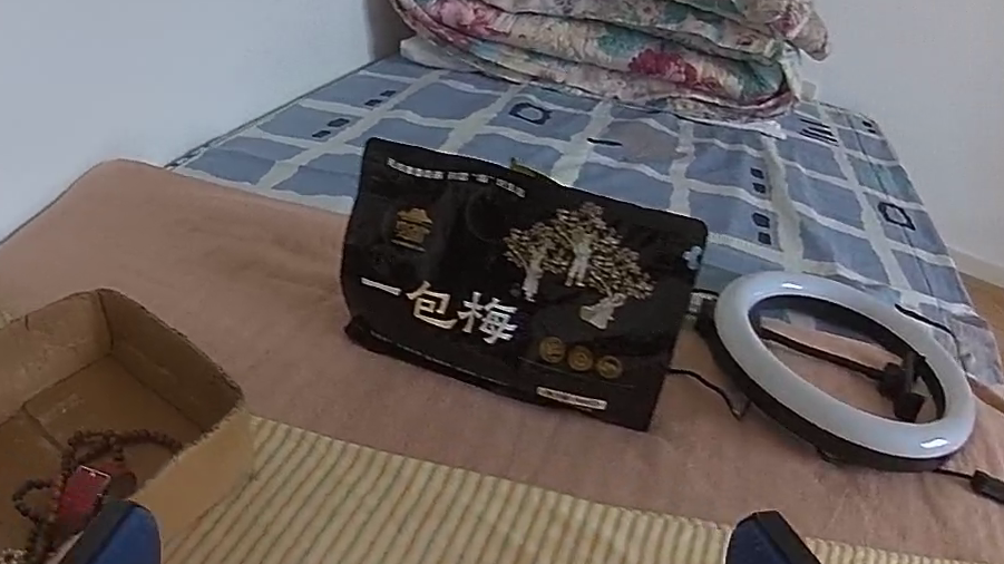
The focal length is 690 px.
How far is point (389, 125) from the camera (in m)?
0.918
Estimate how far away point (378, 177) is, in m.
0.459
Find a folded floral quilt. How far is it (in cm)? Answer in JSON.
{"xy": [600, 6], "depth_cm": 102.6}
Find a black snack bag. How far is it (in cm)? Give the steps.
Location: (510, 301)
Opposite edges: (345, 231), (680, 331)
Apparent size = √((680 - 345)² + (331 - 231)²) = 350 px
Real size ≈ 23.3 cm
Distance from the camera = focal length · real size / apparent size = 690 · 23.3 / 350 = 45.9 cm
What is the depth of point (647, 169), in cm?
86.6
